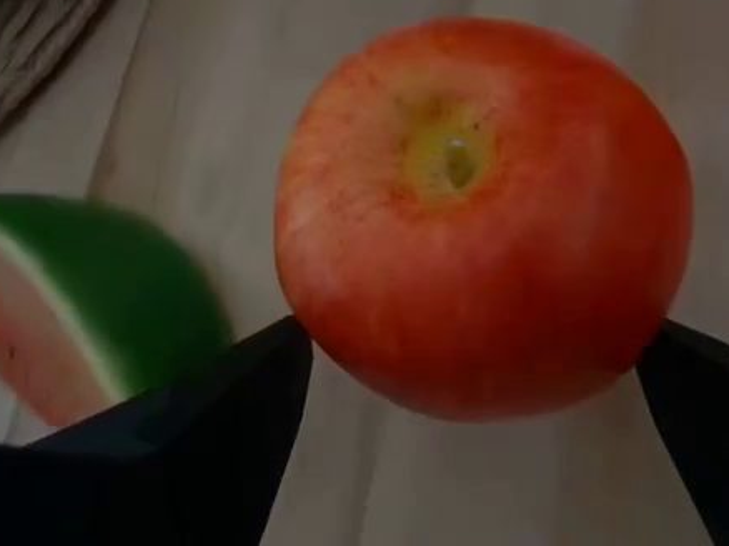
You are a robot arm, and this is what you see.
1. Measure the straight-line distance from the apple at x=483, y=207 to the watermelon slice at x=65, y=288. Give it in centimeters. Number only.
11.5
2. I'm curious how wide the apple at x=483, y=207 is. Give it in centimeters. Number only.
6.8
3. camera to the apple at x=483, y=207 distance pls
Give it in centimeters. Number only.
7.9
